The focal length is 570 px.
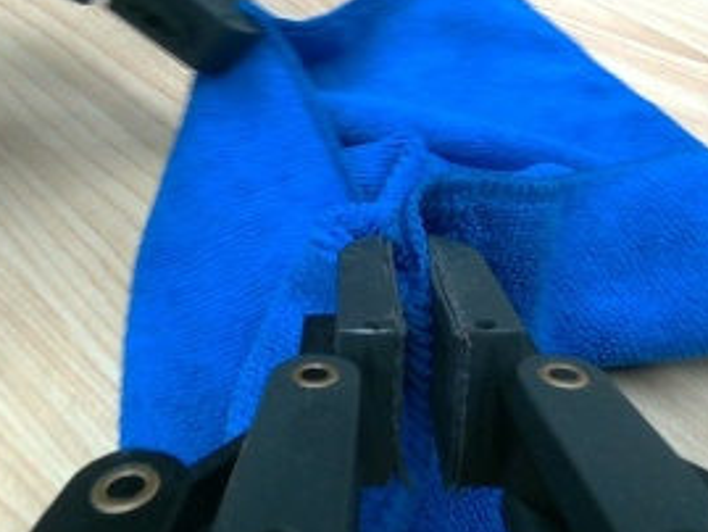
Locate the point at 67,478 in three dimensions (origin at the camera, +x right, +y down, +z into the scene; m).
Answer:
(-0.072, 0.053, 0.146)

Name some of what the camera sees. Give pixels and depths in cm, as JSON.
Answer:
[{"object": "blue cloth", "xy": [535, 130], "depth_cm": 19.4}]

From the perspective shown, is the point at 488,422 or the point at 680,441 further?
the point at 680,441

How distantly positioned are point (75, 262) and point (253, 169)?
6.7 centimetres

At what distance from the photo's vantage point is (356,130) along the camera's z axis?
0.187 metres

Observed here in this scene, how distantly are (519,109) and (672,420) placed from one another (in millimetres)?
112

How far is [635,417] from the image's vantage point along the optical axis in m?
0.062

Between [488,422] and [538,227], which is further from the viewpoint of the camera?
[538,227]

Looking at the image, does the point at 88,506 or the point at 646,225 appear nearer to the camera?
the point at 88,506

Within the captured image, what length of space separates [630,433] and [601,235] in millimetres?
103

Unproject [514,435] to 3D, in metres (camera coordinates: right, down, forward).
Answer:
(0.020, 0.021, 0.070)

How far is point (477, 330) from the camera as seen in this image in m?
0.075

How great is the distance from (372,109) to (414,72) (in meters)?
0.036

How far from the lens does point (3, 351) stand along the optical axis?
0.166 m

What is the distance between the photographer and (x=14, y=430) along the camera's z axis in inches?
6.02

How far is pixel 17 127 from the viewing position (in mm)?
217

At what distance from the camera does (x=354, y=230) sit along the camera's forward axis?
11.6cm

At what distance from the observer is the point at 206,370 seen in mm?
138
